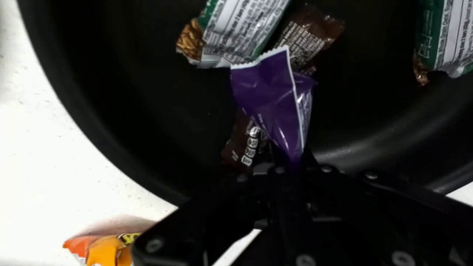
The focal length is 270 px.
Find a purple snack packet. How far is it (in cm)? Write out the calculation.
Location: (271, 89)
Edges: (256, 121), (311, 78)
Span in pixels = sqrt((311 - 256)**2 + (121 - 78)**2) = 70 px
True span ~ 3.6 cm
Distance from the camera = focal length * true span / span in pixels = 270 * 3.6 / 70 = 13.9 cm
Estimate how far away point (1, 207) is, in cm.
25.7
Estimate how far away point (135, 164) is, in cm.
16.5
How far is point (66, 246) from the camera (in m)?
0.290
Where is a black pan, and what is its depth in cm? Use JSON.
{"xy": [150, 105], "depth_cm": 18.3}
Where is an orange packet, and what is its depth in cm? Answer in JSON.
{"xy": [102, 250], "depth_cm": 23.3}
